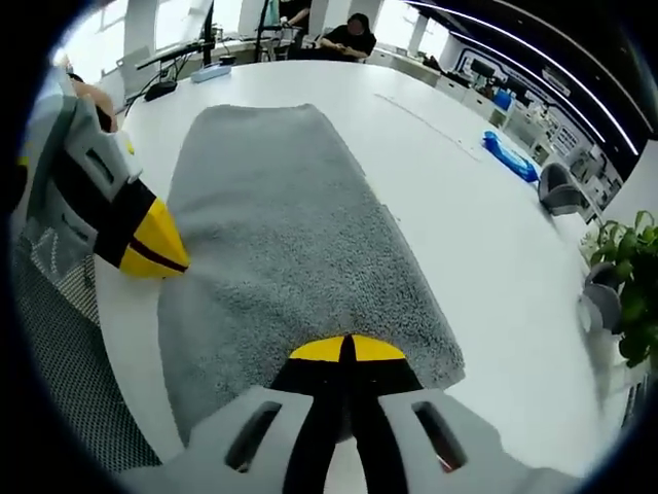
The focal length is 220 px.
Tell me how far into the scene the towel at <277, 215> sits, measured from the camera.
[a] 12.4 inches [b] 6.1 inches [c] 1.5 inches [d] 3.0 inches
[b] 6.1 inches

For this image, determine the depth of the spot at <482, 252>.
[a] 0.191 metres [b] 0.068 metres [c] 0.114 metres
[a] 0.191 metres

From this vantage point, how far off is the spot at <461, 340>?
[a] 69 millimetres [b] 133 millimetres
[b] 133 millimetres

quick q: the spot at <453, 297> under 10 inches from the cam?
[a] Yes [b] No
[a] Yes

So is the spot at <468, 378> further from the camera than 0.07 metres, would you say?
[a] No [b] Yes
[b] Yes

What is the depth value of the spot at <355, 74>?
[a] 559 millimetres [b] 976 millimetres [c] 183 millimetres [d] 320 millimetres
[a] 559 millimetres

